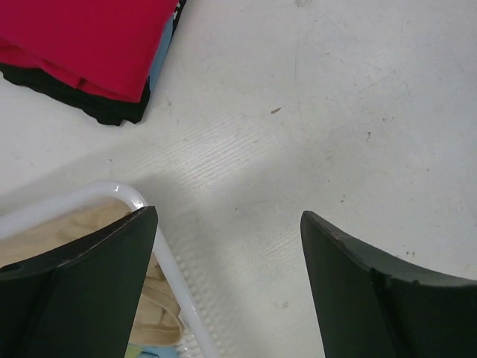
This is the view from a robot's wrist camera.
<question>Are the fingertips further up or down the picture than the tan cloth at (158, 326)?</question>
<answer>Up.</answer>
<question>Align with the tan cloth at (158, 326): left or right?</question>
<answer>Left.</answer>
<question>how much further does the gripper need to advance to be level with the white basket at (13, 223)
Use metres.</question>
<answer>0.095m.</answer>
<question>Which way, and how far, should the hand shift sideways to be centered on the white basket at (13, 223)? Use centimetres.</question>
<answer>Left by 26.2cm.</answer>
